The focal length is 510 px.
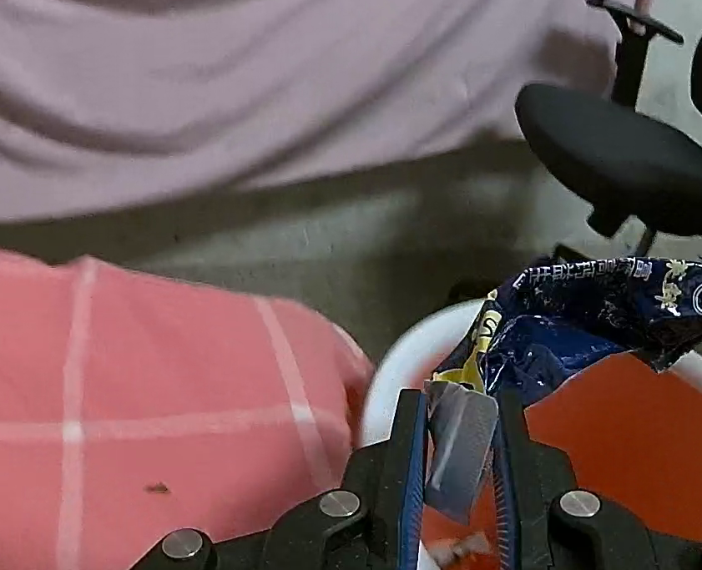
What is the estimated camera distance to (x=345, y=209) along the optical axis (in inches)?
44.58

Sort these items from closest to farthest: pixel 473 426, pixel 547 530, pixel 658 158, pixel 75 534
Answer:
pixel 547 530 < pixel 473 426 < pixel 75 534 < pixel 658 158

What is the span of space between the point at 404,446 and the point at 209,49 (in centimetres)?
85.8

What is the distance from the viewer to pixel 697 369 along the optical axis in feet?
0.902

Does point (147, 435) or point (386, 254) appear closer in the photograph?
point (147, 435)

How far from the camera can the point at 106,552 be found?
0.177 metres

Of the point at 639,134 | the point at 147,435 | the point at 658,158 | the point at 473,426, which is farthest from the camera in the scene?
the point at 639,134

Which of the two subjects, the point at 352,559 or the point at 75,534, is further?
the point at 75,534

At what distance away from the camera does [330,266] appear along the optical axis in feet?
3.980

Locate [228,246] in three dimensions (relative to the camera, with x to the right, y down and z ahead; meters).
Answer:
(-0.273, -0.083, 1.110)

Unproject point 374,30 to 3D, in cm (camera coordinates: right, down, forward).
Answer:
(2.6, -45.1, 83.5)

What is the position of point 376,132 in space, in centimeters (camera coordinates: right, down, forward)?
(4.3, -28.9, 94.6)

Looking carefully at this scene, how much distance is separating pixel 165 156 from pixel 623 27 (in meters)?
0.894

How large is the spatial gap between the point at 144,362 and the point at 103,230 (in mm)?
836

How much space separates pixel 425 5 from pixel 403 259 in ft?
2.040

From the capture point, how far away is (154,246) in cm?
105.6

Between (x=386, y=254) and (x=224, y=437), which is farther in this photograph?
(x=386, y=254)

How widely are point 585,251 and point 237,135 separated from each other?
41.40 inches

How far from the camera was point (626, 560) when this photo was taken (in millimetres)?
55

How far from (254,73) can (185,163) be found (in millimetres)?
197

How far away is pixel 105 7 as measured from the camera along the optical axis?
2.267 feet

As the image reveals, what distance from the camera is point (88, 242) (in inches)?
38.31

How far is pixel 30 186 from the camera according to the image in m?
0.789
